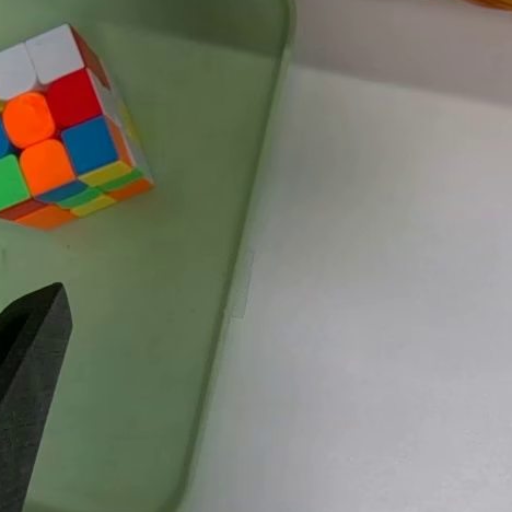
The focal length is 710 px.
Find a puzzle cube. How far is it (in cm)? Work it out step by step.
Position in the image: (39, 117)
Edge pixels: (10, 48), (79, 217)
Span in the image = √((79 − 10)² + (217 − 48)²) = 183 px
Physical span ≈ 7.0 cm
Distance = focal length × physical span / span in the image = 710 × 7.0 / 183 = 27.2 cm
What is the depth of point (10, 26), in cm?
32.0
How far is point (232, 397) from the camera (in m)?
0.32
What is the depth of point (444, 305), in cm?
31.5
